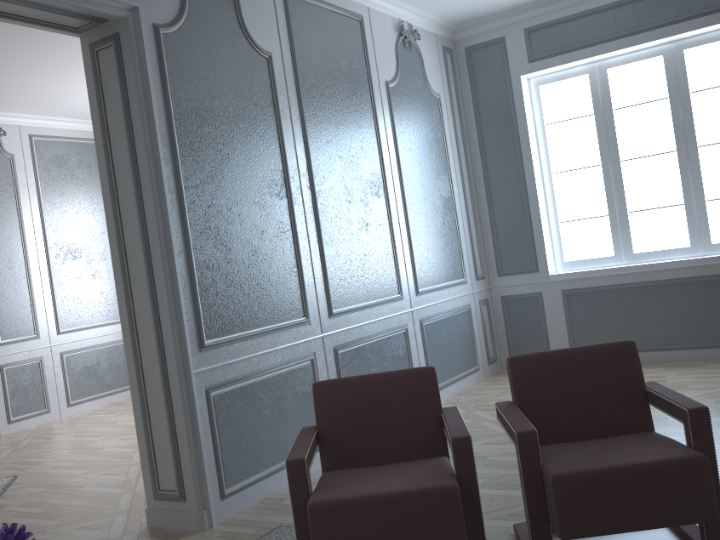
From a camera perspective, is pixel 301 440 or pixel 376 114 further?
pixel 376 114

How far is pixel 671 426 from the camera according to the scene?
3.75 meters

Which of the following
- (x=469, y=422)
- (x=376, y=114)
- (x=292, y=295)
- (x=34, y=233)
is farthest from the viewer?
(x=34, y=233)

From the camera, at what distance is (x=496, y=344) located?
6.04m

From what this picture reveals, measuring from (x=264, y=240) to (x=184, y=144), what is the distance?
2.12ft

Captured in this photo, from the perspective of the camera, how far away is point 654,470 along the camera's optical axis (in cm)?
212

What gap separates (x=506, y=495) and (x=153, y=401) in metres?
1.54

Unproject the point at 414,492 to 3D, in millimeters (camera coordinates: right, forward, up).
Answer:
(155, 2183, -641)

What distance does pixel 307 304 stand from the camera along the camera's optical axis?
13.0 feet

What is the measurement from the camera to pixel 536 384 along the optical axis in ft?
8.59

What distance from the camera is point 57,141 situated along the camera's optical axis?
706cm

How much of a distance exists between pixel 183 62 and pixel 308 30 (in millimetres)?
1104

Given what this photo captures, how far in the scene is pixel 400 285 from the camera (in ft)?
15.8

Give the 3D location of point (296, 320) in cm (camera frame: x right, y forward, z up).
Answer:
(-33, 387, -26)

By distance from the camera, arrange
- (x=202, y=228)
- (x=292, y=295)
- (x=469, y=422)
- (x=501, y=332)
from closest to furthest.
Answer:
(x=202, y=228) < (x=292, y=295) < (x=469, y=422) < (x=501, y=332)

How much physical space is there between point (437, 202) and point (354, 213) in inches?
45.1

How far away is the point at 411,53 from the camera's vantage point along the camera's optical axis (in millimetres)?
5351

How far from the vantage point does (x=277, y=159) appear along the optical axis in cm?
390

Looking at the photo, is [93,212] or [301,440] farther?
[93,212]

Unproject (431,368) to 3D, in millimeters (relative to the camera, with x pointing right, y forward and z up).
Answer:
(256, 2690, -351)

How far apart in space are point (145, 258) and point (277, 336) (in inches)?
32.3

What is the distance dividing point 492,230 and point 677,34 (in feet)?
6.29

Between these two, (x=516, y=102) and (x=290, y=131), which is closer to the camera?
(x=290, y=131)
